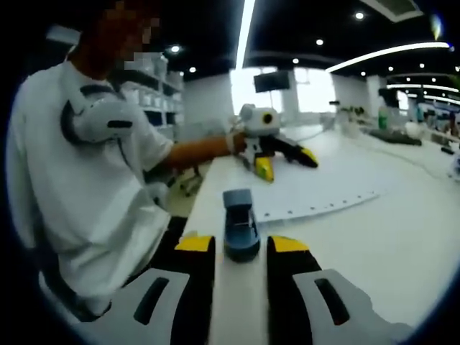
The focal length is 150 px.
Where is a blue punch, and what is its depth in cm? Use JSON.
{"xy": [241, 237], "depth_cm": 10.8}
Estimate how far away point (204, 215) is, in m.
0.178
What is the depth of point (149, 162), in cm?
41.2
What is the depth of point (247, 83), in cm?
405.0
